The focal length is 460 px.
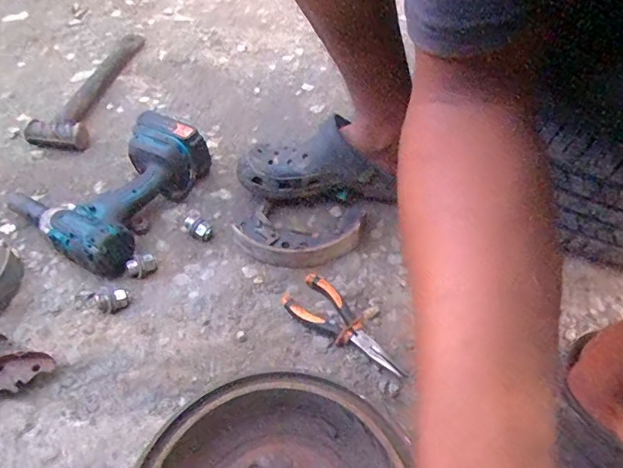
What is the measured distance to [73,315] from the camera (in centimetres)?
53.7

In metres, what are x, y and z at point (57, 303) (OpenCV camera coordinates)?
(-0.310, 0.084, 0.554)

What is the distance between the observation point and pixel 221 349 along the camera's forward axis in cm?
50.7

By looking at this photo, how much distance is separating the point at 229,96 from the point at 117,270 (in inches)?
15.61

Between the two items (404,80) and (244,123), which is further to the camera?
(244,123)

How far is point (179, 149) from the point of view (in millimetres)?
633

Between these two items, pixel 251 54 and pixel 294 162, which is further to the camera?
pixel 251 54

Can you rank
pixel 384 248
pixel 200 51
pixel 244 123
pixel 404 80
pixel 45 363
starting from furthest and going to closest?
pixel 200 51 → pixel 244 123 → pixel 384 248 → pixel 404 80 → pixel 45 363

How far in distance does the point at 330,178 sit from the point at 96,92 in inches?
19.78

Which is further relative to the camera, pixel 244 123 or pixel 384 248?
pixel 244 123

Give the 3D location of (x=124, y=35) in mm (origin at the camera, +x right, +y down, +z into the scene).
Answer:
(-391, -413, 953)

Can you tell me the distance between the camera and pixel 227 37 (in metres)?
0.93

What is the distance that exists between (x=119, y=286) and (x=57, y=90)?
502 millimetres

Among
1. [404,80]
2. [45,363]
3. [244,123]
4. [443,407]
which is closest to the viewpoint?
[443,407]

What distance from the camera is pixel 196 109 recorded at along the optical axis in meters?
0.80

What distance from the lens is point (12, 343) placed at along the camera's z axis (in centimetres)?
50.3

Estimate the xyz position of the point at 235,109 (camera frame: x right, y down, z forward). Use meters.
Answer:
(-0.132, -0.215, 0.793)

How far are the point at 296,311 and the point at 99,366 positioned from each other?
22.1 cm

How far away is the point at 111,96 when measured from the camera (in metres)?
0.82

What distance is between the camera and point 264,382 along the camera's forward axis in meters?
0.41

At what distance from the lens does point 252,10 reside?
1.01 meters

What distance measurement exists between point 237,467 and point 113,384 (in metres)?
0.17

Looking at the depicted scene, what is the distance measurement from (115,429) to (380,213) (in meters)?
0.40
